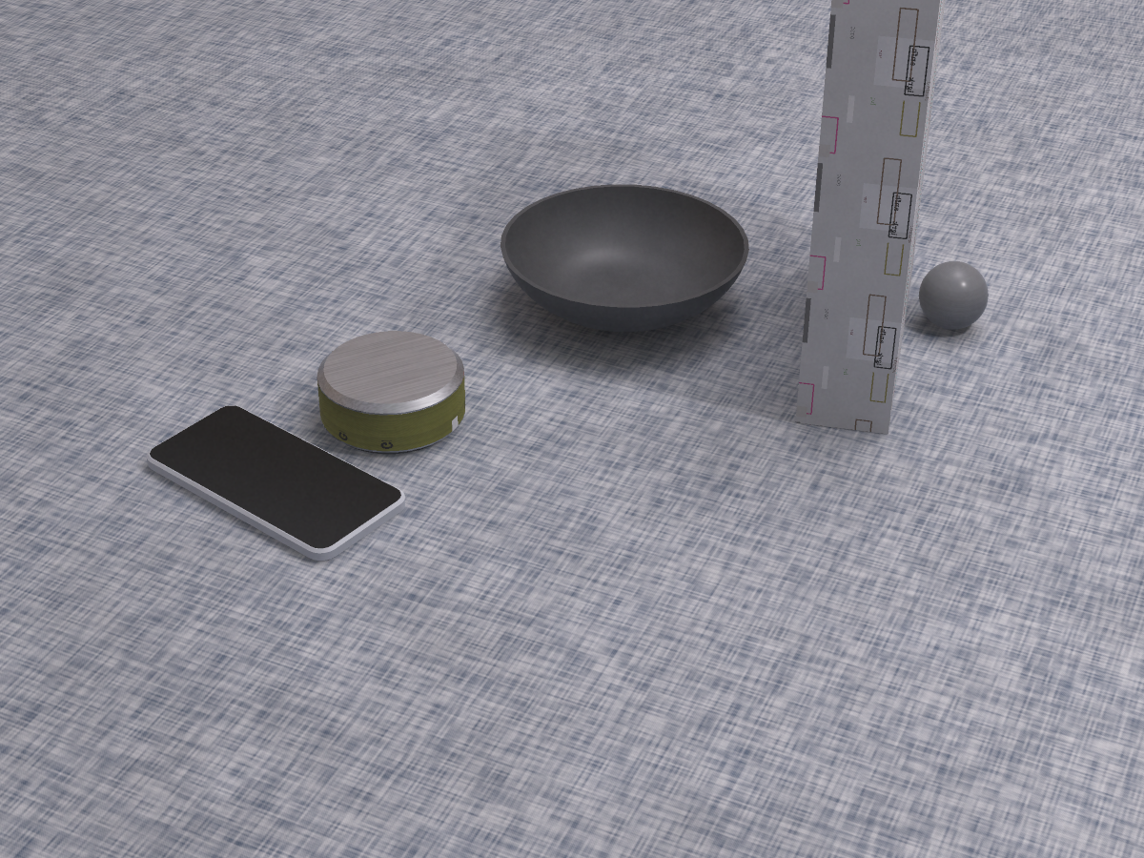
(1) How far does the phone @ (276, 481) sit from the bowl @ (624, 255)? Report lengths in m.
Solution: The Euclidean distance from the bowl @ (624, 255) to the phone @ (276, 481) measures 0.323 m.
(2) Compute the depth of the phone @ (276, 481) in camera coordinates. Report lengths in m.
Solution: The estimated depth of the phone @ (276, 481) from the camera is 1.073 m.
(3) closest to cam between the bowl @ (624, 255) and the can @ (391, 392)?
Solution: Of the two, the bowl @ (624, 255) and the can @ (391, 392), the one nearest the camera is the can.
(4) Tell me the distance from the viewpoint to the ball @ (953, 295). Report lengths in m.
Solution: The ball @ (953, 295) is at a depth of 1.193 m.
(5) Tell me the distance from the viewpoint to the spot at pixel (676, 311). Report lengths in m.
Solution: Measured from the camera, the spot at pixel (676, 311) is 1.172 m away.
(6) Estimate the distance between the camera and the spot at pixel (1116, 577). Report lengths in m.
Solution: Along the camera's viewing axis, the spot at pixel (1116, 577) is 1.021 m out.
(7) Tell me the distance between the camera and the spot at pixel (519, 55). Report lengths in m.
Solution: Measured from the camera, the spot at pixel (519, 55) is 1.559 m away.
